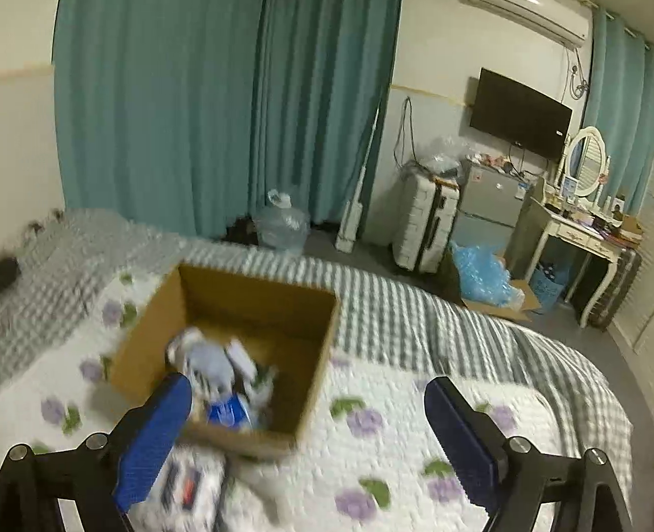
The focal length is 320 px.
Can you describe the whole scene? You are looking over a bed with a grey checked cover and a white quilt with purple flowers, on which an open cardboard box holds a jumble of items. Behind the bed are long teal curtains, a white suitcase, a small grey fridge and a white dressing table with an oval mirror. A television and an air conditioner are mounted on the wall.
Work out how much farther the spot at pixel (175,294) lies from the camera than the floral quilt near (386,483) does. 8.7 centimetres
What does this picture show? It shows a bedroom seen from above a bed, with an open cardboard box on the bed between two black gripper jaws.
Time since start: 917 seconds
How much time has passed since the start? 917 seconds
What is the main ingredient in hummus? Chickpeas
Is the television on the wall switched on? No, its screen is dark.
